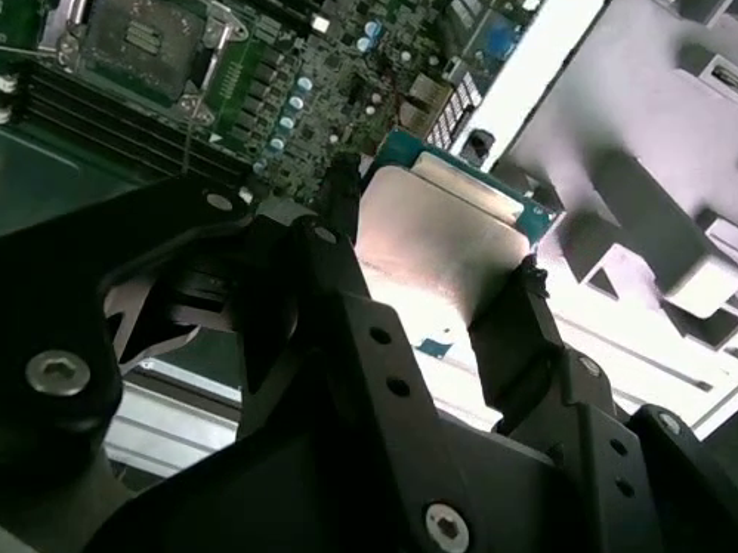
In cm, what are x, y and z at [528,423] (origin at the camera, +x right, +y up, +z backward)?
(3.1, -2.8, -11.1)

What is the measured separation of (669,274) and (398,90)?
0.177 m

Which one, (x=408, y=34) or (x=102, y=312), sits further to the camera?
(x=408, y=34)

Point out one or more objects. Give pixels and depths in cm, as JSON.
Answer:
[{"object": "fixture", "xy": [682, 154], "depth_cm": 37.6}, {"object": "cpu", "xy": [438, 235], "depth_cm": 14.0}]

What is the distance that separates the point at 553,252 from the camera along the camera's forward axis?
0.421 meters

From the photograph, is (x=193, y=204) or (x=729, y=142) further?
(x=729, y=142)

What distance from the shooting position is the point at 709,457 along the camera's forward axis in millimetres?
102

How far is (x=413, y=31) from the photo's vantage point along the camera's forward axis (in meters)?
0.329

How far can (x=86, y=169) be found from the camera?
37.2 cm

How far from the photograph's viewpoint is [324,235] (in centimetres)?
10.9

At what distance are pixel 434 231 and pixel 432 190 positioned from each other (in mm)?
10

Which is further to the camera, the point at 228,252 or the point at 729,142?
the point at 729,142

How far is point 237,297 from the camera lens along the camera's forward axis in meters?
0.105

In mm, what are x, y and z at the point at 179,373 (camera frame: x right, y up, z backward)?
(-87, -45, -271)

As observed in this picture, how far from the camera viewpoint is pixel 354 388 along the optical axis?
0.077 metres

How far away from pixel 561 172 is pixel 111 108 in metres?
0.285

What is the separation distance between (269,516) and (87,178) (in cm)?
36.0

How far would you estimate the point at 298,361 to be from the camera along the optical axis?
90 millimetres
